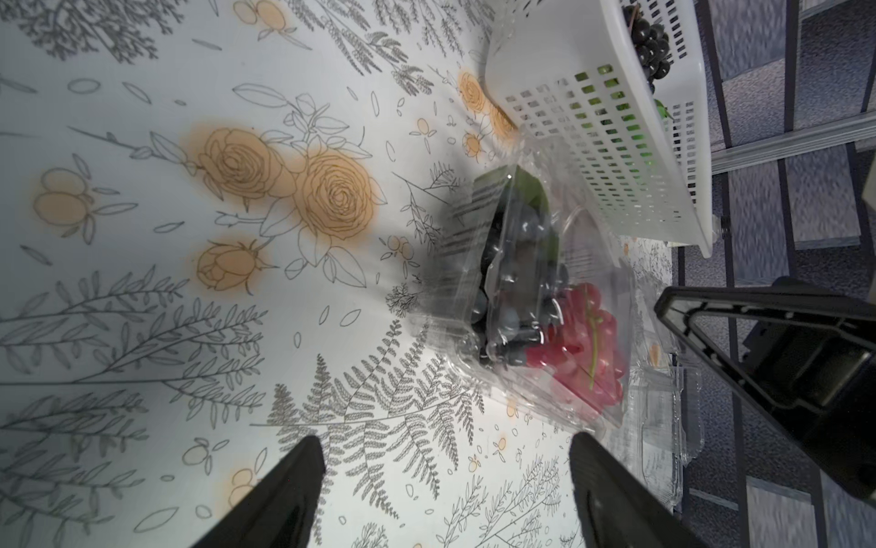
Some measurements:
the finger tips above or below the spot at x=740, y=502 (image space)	above
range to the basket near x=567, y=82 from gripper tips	20.7 centimetres
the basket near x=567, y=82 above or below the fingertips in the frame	above
